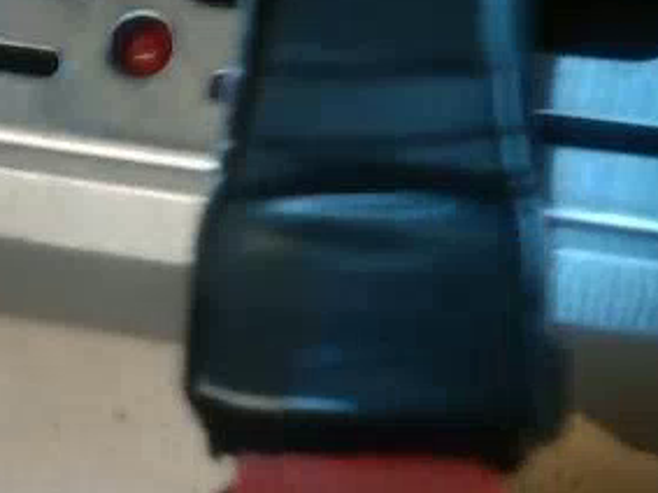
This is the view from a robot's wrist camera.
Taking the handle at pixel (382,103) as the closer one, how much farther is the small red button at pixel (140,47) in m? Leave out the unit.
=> 0.121
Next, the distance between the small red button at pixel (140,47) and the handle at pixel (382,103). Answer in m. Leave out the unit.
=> 0.128
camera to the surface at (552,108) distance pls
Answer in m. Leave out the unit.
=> 0.215
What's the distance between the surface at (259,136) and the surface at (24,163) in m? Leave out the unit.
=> 0.124
